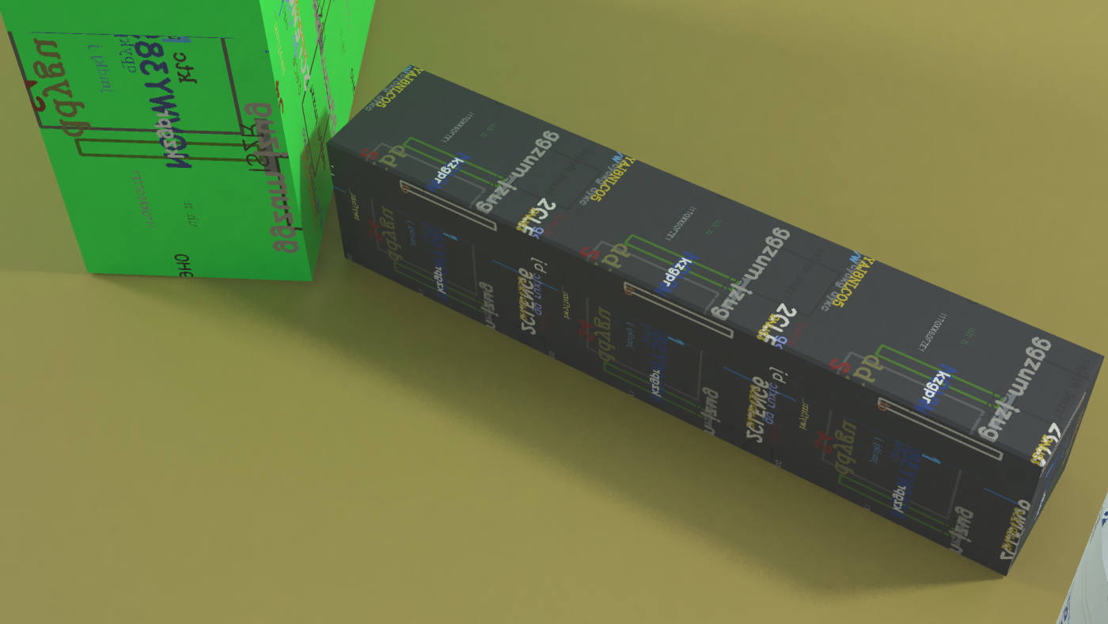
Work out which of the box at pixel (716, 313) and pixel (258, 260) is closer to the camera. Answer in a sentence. Of the two, the box at pixel (716, 313) and pixel (258, 260), the one nearest the camera is the box at pixel (716, 313).
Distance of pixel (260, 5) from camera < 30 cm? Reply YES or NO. NO.
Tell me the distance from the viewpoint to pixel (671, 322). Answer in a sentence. Pixel (671, 322) lies at roughly 39.8 cm from the camera.
